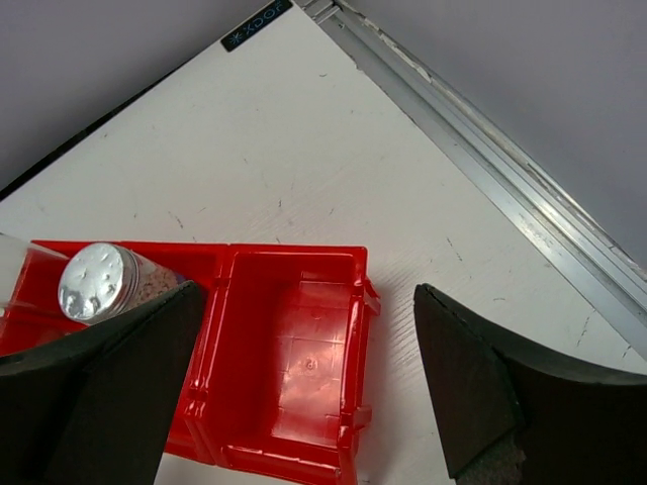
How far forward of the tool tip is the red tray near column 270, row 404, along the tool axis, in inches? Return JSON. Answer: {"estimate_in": 1.3}
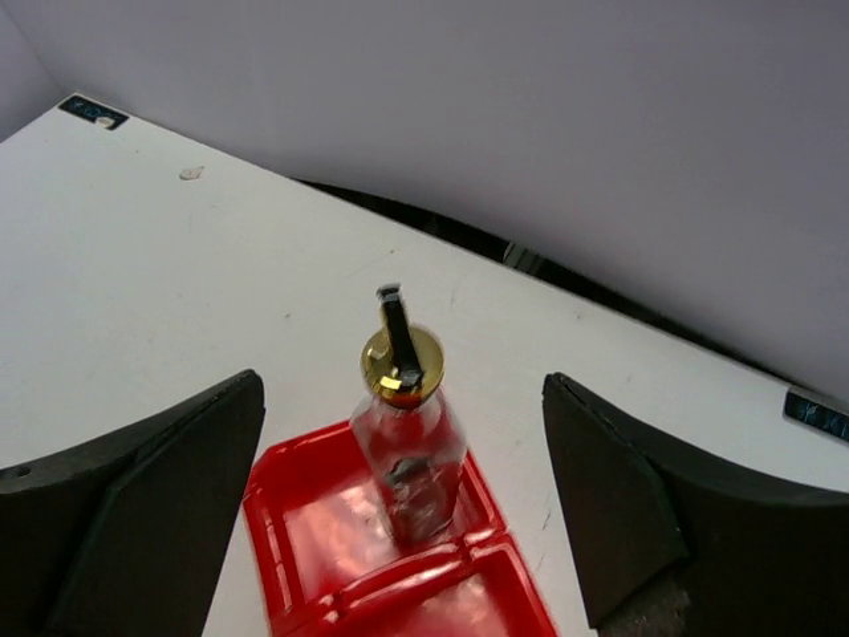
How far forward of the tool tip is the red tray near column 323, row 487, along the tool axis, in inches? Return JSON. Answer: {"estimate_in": 3.5}
